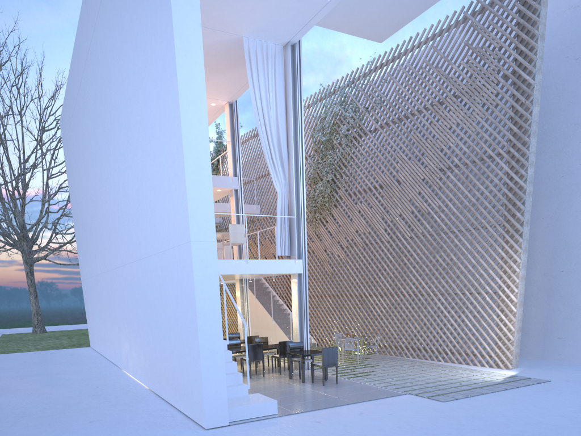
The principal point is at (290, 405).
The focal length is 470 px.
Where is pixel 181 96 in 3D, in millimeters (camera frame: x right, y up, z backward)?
(-717, 2041, -3080)

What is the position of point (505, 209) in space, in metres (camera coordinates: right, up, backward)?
(2.50, 2.28, -5.41)

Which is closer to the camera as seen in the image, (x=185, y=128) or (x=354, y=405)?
(x=185, y=128)

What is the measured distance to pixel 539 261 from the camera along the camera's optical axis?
20.2ft

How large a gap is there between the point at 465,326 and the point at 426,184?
1949 mm

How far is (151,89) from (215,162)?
7.57 m

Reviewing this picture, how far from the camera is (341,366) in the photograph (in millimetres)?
6327

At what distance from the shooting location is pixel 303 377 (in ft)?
17.3

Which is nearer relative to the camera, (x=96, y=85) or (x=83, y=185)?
(x=96, y=85)

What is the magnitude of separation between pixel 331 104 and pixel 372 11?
2.20 m

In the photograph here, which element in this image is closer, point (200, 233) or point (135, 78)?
point (200, 233)

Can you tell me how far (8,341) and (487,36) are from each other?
39.9 feet

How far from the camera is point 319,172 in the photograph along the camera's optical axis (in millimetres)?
7794

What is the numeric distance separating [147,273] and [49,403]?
1657 mm

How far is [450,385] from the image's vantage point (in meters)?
4.88

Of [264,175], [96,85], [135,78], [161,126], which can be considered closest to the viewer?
[161,126]

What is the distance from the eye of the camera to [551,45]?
5644 millimetres

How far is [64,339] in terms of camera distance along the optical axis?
40.0 feet

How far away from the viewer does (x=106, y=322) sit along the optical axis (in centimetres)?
742

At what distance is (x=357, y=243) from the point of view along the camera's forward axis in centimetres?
735

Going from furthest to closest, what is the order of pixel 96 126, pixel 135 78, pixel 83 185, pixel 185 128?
pixel 83 185 > pixel 96 126 > pixel 135 78 > pixel 185 128

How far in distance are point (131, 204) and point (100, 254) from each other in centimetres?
264

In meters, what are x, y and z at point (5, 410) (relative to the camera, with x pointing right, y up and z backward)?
(-2.75, -0.05, -4.51)
